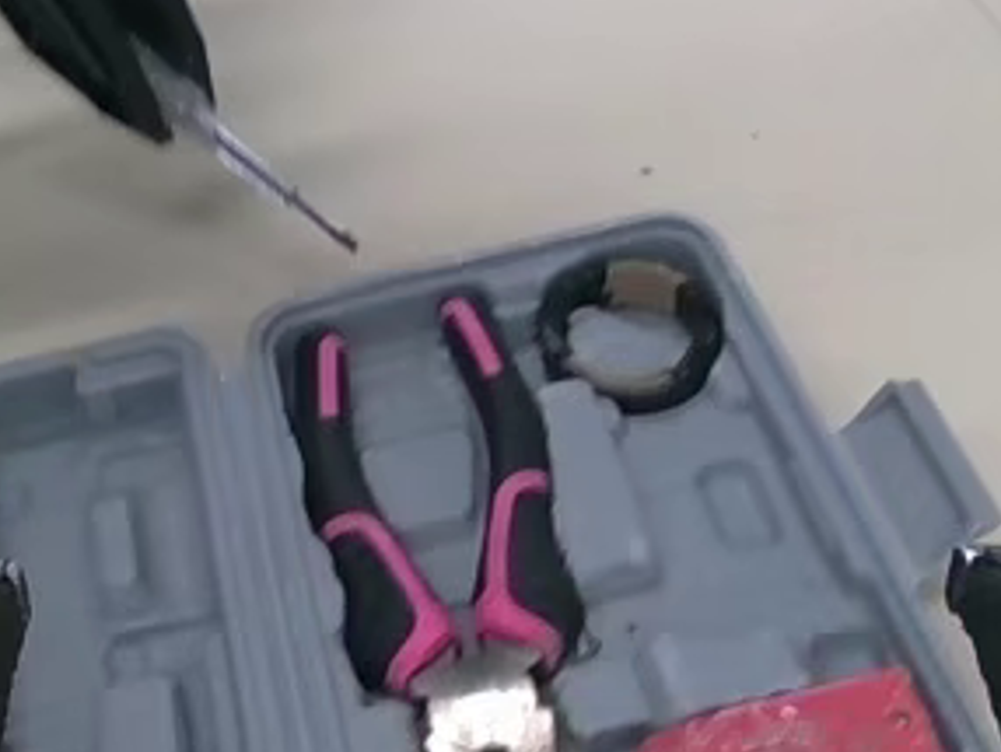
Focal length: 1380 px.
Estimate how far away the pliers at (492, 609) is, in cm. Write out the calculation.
Real span ≈ 4.9 cm
Endpoints: (345, 641), (574, 592)
Apparent span = √((574 − 345)² + (641 − 592)²) = 234 px
Depth = focal length × real span ÷ apparent span = 1380 × 4.9 ÷ 234 = 28.9 cm
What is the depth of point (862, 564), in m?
0.28
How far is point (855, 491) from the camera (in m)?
0.29
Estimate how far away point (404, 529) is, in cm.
30.7
